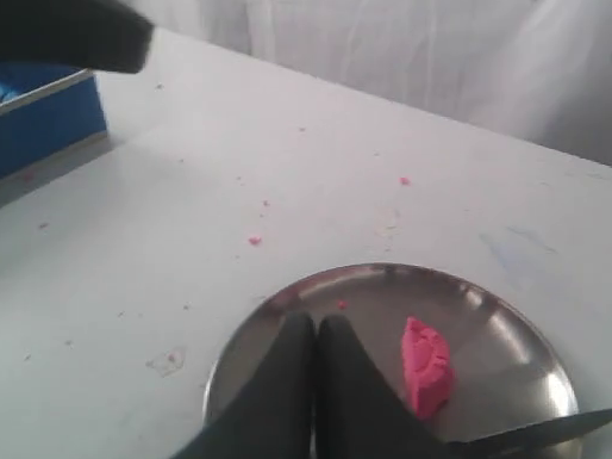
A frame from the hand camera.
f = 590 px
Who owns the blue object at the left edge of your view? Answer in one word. Unknown
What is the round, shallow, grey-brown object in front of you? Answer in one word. Plate
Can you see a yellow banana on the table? No, there is no banana in view.
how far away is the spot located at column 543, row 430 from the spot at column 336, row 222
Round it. Around 11 inches
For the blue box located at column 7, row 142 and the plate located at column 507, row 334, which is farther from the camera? The blue box
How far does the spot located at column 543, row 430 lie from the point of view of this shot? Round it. Around 15 inches
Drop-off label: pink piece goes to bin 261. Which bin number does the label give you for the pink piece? The label says bin 261.
